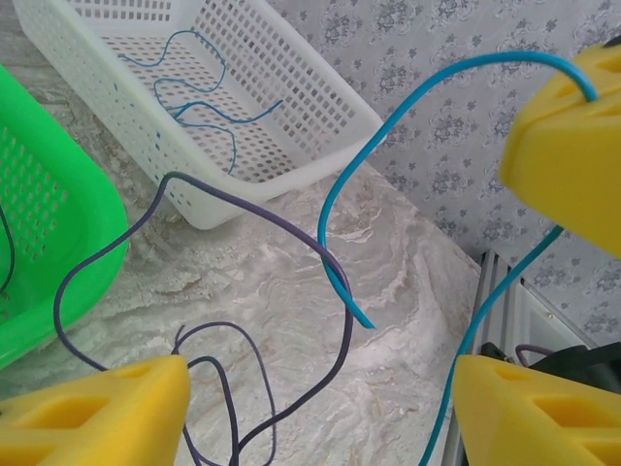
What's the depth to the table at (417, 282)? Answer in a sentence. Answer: In this image, the depth of the table at (417, 282) is roughly 47.8 centimeters.
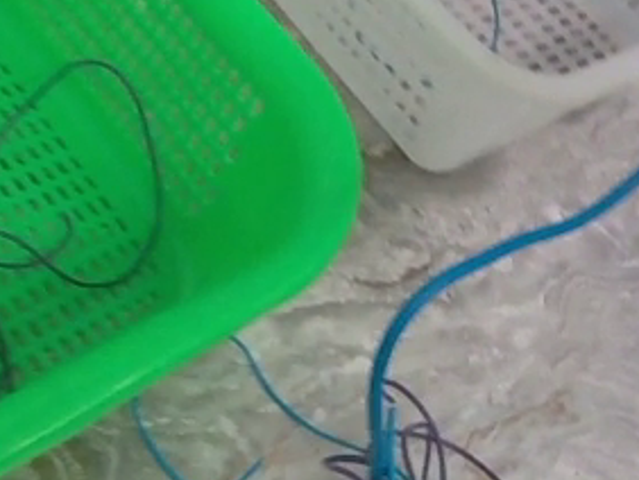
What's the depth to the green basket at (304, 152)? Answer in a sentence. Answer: In this image, the depth of the green basket at (304, 152) is roughly 28.2 centimeters.
